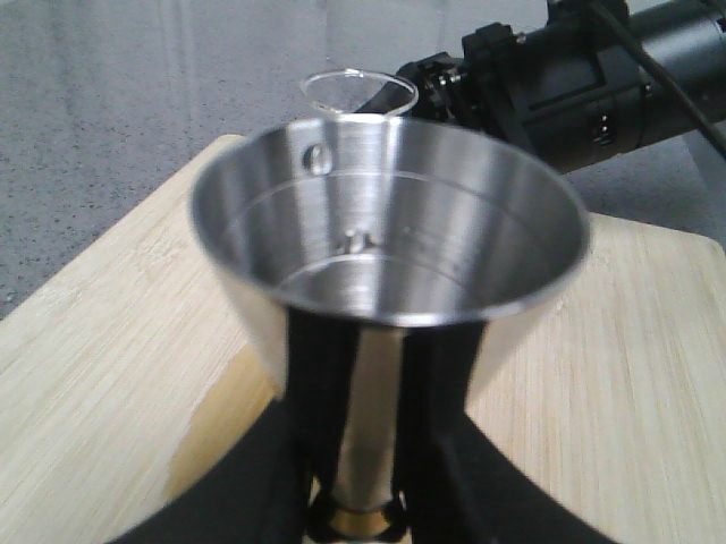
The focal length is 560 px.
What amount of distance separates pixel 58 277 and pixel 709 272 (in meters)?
0.286

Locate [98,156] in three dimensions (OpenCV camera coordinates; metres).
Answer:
(-0.156, -0.054, 0.331)

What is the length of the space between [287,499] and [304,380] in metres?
0.029

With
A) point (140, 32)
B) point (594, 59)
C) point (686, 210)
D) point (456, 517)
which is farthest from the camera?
point (140, 32)

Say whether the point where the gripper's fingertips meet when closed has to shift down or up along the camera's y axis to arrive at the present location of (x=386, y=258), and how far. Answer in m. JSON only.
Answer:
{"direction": "up", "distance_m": 0.031}

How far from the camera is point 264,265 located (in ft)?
0.282

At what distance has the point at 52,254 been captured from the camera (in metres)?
0.256

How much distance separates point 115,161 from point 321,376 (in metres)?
0.308

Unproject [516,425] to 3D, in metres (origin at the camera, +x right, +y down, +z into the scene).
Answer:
(0.050, 0.058, 0.185)

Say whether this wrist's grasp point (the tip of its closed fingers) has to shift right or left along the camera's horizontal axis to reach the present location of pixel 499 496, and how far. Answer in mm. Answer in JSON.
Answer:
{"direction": "right", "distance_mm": 18}

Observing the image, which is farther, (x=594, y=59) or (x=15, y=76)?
(x=15, y=76)

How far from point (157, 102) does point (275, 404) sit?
0.360 metres

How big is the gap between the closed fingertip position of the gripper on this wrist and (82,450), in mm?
95

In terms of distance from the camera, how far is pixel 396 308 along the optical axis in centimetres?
9.8

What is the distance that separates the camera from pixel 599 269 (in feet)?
0.859

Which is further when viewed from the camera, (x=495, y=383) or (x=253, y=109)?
(x=253, y=109)

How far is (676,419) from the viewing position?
0.194 metres

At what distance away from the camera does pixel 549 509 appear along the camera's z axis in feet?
0.228

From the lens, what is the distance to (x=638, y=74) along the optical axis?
21.7 cm

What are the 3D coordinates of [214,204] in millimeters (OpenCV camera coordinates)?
(-19, -6, 73)

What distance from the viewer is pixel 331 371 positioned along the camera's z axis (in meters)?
0.060

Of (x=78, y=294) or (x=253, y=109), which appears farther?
(x=253, y=109)

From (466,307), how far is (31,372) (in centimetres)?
15.5

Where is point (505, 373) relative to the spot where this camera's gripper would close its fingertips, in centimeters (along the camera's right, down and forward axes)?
(5.2, 1.2, 8.7)

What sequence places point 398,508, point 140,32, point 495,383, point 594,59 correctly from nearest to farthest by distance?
point 398,508, point 495,383, point 594,59, point 140,32

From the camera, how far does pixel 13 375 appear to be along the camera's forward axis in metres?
0.179

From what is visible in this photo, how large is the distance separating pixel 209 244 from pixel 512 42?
195 mm
